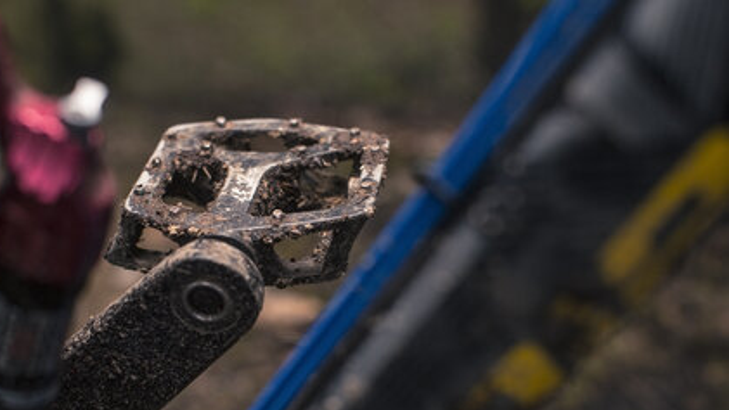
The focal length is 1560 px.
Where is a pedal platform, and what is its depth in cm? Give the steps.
Location: (257, 194)
Edges: (125, 208), (381, 184)
Apparent span = sqrt((381 - 125)**2 + (208 - 184)**2) = 257 px
Real span ~ 10.0 cm
Distance from the camera = focal length * real span / apparent span = 1560 * 10.0 / 257 = 60.7 cm
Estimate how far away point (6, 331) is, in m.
0.46
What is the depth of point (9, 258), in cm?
44.5
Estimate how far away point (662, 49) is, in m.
0.44
